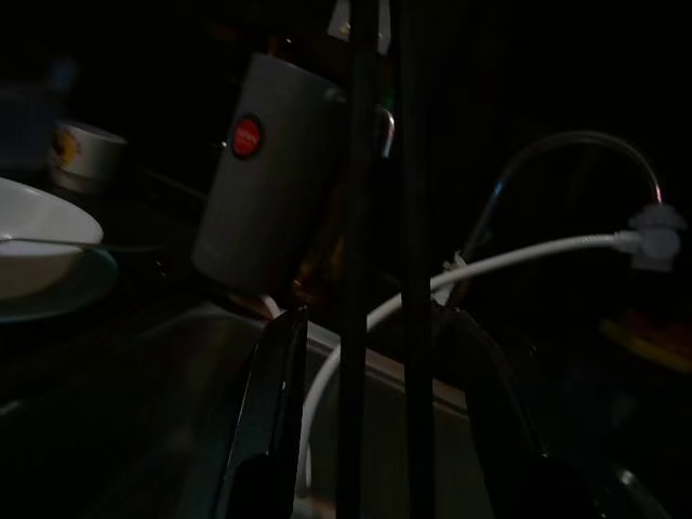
Can you tell how far the spot at column 236, row 151 is from the camera?
17.9 inches

At what distance from the camera does the spot at column 110, row 141 appear?
22.5 inches

Which is closer to where the photo was taken from, the spot at column 64, row 242 or the spot at column 269, row 353?
The spot at column 269, row 353

distance the spot at column 110, row 141 and the spot at column 236, row 151
9.0 inches

nearer the camera? the spot at column 238, row 314 or the spot at column 247, row 400
The spot at column 247, row 400

Give me the depth of the spot at column 510, row 161.
19.0 inches

